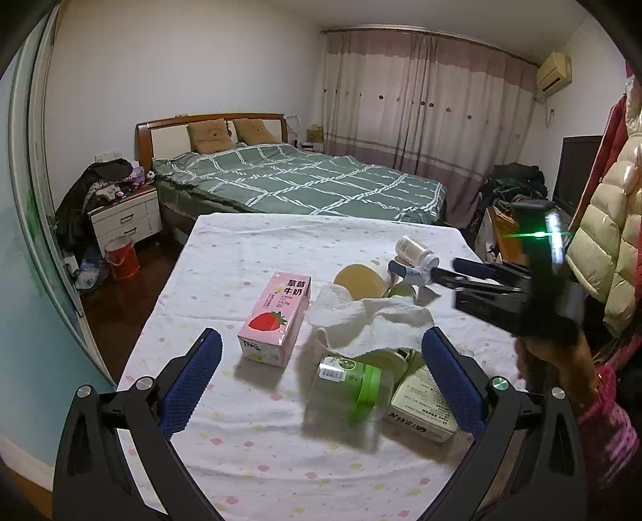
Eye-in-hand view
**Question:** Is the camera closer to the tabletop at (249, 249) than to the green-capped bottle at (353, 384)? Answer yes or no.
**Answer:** no

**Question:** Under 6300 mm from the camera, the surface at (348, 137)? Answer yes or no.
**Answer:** yes

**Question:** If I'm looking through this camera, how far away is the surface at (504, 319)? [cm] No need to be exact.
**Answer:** 15 cm

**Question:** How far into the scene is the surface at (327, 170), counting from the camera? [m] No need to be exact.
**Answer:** 1.92 m

